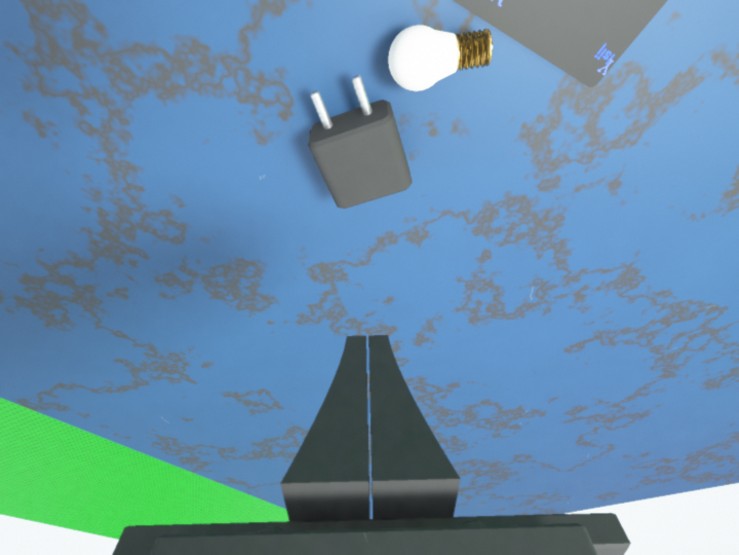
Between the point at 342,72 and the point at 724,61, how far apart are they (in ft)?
0.572

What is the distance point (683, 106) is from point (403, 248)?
0.159 m

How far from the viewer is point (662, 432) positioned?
0.484 m

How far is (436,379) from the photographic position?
1.217ft

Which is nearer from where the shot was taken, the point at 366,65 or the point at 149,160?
the point at 366,65

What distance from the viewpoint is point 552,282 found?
28.3cm

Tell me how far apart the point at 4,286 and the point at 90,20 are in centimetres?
19.5

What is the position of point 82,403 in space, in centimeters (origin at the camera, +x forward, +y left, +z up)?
(37.1, 26.6, -11.7)

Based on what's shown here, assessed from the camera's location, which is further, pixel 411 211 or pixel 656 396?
pixel 656 396

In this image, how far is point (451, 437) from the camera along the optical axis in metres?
0.465

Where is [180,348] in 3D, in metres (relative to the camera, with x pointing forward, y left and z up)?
(0.318, 0.151, -0.057)

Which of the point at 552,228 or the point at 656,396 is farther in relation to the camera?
the point at 656,396

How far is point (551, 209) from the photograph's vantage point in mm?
238

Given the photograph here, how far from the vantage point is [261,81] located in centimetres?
17.9

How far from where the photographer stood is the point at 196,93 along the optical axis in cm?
18.1

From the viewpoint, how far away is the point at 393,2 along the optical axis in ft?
0.527

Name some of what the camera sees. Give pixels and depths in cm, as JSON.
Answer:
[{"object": "bulb", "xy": [435, 54], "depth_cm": 15.5}, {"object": "plug", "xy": [359, 150], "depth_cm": 17.9}]

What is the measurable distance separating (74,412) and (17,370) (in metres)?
0.076
